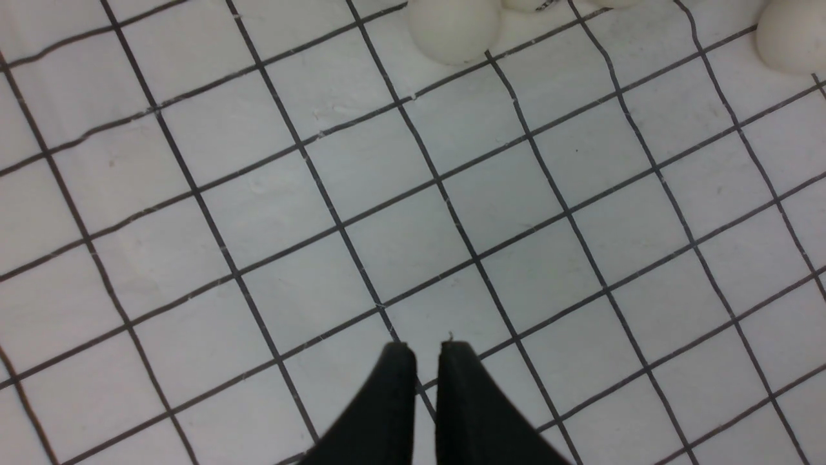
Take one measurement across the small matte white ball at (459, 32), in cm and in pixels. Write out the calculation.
True size ≈ 4.0 cm
Endpoints: (410, 32), (498, 32)
Apparent size = 498 - 410 = 88 px
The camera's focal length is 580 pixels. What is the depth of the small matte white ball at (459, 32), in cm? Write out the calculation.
Depth = focal length * true size / apparent size = 580 * 4.0 / 88 = 26.4 cm
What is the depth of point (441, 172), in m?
0.27
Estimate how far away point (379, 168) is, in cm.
26.1
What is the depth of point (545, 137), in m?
0.27
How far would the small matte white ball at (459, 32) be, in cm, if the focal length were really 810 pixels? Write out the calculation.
Depth = focal length * true size / apparent size = 810 * 4.0 / 88 = 36.8 cm
